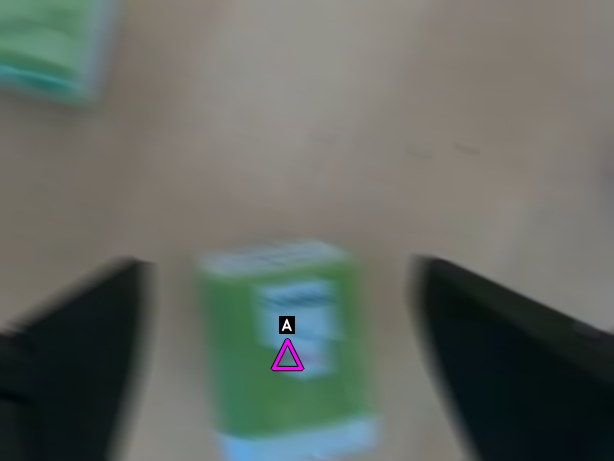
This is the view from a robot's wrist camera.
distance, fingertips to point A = 14 millimetres.
